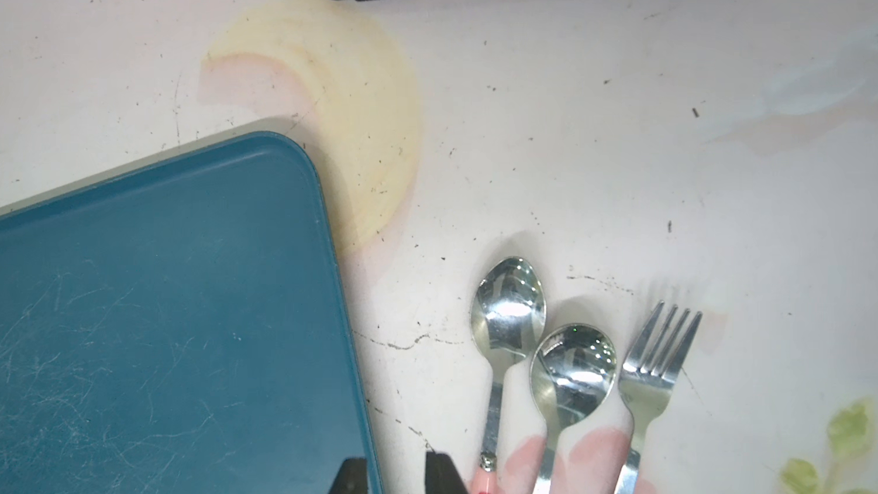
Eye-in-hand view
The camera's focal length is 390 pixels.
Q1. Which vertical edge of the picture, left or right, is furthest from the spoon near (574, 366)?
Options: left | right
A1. left

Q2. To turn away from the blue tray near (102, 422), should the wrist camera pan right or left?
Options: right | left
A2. right

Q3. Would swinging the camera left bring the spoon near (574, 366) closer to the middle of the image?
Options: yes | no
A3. no

